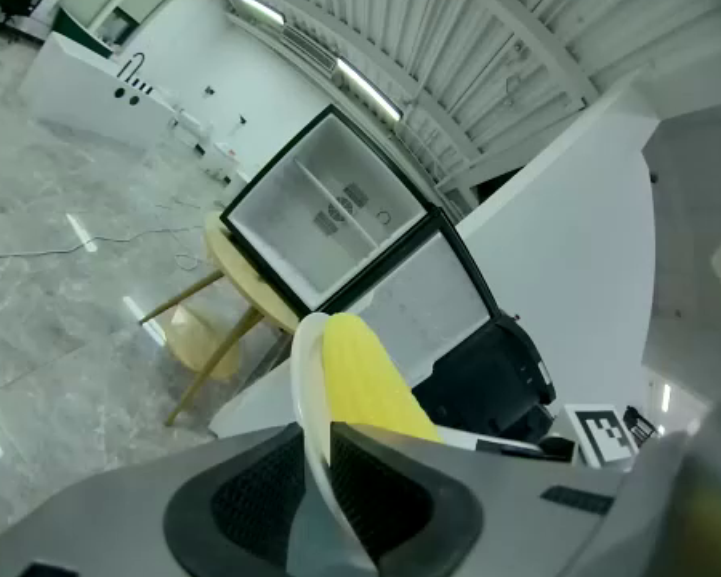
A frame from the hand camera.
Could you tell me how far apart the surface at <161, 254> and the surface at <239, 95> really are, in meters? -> about 4.151 meters
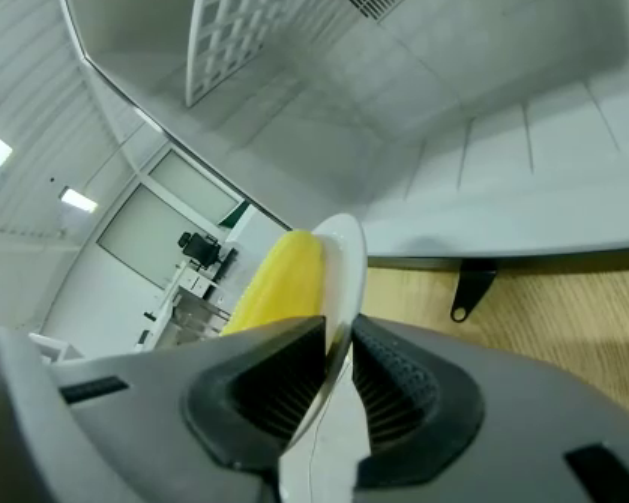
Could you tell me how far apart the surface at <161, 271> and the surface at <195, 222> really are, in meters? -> about 1.284 meters
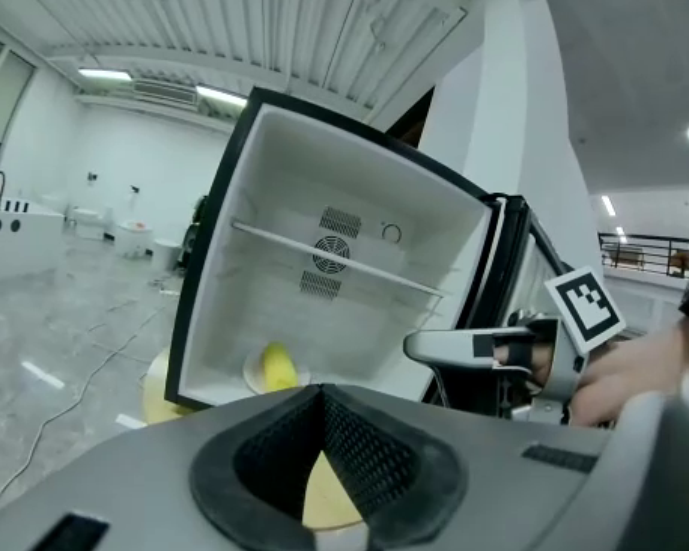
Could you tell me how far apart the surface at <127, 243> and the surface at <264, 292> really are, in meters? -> about 3.631 meters
